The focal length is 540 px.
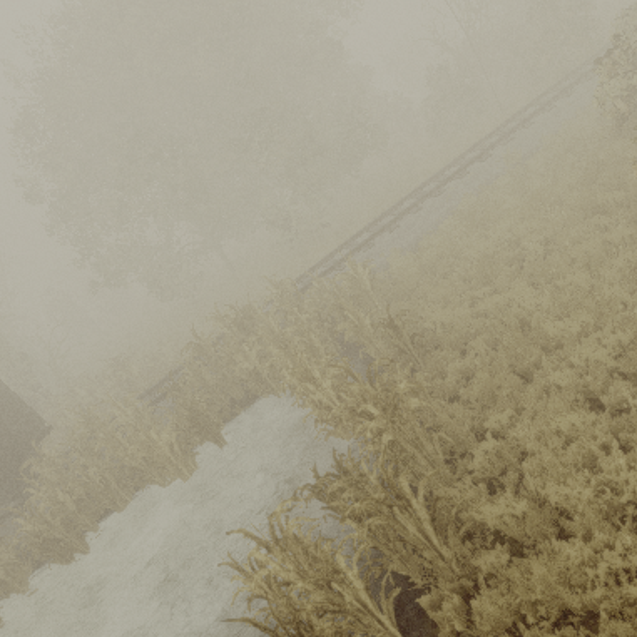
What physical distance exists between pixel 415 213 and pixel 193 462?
33.0 feet

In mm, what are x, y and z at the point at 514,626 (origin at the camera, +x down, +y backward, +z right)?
(3076, -5032, 1960)

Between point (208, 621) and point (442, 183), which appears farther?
point (442, 183)

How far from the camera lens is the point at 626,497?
4.79 m

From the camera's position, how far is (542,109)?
720 inches

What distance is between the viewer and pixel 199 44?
2323 cm

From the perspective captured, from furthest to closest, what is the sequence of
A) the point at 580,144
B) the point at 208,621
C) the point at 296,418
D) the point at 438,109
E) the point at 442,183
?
the point at 438,109 > the point at 442,183 > the point at 580,144 > the point at 296,418 > the point at 208,621

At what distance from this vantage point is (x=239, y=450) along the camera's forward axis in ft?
41.6

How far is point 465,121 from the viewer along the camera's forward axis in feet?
90.0

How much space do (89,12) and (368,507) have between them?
24.8m

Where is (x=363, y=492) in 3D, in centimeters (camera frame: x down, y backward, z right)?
(223, -678, 61)

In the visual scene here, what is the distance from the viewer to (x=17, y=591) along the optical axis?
13.3 meters

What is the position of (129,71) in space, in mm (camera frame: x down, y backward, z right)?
(-10628, -24829, -7894)

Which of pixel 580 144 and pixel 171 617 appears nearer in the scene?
pixel 171 617

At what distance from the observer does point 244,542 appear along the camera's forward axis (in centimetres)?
948

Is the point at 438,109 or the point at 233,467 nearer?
the point at 233,467

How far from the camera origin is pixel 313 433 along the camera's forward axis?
11.1 metres

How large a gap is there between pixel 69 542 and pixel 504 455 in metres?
10.7

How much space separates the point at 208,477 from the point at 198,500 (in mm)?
715

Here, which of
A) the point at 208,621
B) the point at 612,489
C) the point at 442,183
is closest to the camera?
the point at 612,489

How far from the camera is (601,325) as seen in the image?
24.1 ft

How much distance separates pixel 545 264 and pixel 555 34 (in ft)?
60.0
